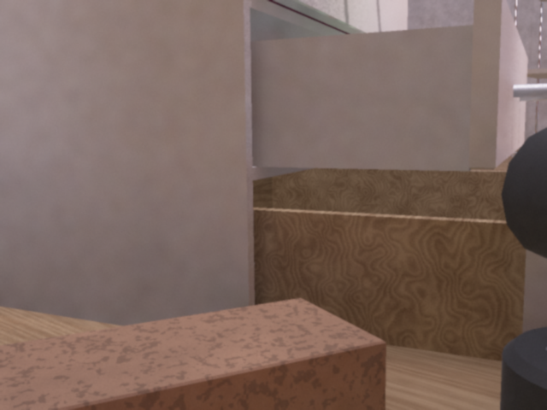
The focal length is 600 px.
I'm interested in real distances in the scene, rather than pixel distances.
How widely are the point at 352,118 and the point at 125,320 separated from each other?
186mm

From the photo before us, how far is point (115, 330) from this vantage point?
25.3cm

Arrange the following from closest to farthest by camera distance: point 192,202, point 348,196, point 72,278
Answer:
1. point 192,202
2. point 72,278
3. point 348,196

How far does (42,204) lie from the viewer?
15.19 inches

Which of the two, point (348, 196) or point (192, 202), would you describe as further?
point (348, 196)

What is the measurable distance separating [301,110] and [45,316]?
21.6 centimetres

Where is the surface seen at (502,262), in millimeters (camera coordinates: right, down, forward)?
(109, 27, 285)

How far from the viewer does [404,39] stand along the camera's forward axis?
0.954ft

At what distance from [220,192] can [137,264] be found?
0.074m

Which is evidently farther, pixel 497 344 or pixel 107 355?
pixel 497 344

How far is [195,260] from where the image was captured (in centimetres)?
34.2

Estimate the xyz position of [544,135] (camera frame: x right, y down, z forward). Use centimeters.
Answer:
(10.6, -2.7, 23.4)

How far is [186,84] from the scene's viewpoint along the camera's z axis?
1.083 ft

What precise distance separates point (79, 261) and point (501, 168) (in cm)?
140.0

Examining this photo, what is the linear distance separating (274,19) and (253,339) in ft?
0.653

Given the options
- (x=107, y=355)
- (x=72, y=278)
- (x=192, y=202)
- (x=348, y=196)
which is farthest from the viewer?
(x=348, y=196)

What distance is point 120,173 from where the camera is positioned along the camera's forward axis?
0.357 metres

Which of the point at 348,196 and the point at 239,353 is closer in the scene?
the point at 239,353

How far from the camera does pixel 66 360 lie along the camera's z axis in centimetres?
22.2

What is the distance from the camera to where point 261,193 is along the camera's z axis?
0.652 meters

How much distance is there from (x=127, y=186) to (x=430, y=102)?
17.9 centimetres

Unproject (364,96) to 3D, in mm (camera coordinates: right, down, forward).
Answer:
(46, -55, 303)

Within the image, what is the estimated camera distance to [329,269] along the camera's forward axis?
32.2cm
